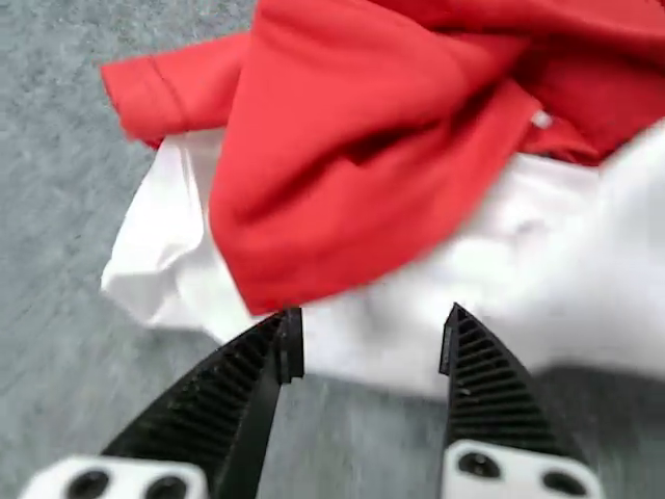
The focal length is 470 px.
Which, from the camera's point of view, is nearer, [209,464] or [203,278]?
[209,464]

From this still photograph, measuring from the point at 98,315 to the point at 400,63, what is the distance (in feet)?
0.514

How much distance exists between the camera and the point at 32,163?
0.220 metres

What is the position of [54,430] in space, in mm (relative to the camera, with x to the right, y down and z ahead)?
(-111, 78, 199)

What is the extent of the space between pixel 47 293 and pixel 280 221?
0.399ft

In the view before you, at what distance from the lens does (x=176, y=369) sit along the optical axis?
19.3 cm

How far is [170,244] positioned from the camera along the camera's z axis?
172 mm

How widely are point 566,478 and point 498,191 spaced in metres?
0.112

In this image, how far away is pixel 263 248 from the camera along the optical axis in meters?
0.156

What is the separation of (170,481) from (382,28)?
5.39 inches

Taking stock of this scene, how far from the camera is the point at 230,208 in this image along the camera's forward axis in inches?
6.07

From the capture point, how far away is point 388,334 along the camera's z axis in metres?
0.166

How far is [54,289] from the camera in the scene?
0.683 ft

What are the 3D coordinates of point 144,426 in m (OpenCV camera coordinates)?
(-0.032, 0.033, 0.086)

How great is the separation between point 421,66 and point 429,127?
2.0 centimetres

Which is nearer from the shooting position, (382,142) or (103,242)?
(382,142)

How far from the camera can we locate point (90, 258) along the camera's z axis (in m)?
0.206

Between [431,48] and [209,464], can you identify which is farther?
[431,48]

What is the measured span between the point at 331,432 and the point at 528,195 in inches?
4.40

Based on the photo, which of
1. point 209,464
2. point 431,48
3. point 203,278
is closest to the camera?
point 209,464

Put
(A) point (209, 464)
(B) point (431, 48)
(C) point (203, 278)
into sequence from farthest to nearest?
(C) point (203, 278), (B) point (431, 48), (A) point (209, 464)

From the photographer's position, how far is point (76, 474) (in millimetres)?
72

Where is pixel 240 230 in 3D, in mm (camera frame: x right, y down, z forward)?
(-26, -5, 157)
